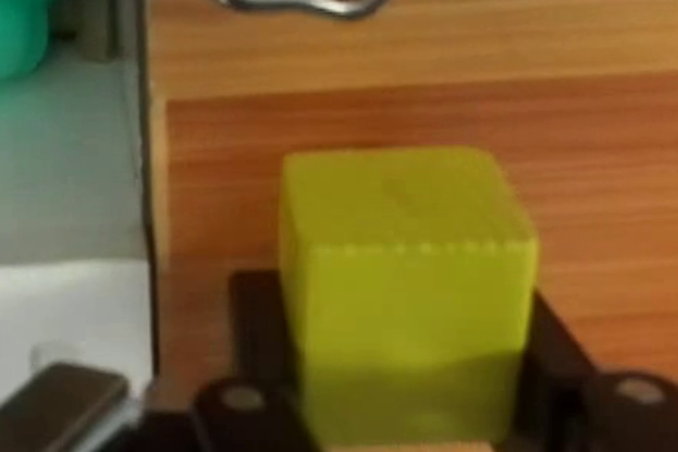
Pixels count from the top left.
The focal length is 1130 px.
What gripper opening do I need for the cube at (403, 232) (centimetres)? Reply in plain English.
=> The cube at (403, 232) measures 3.1 centimetres across.
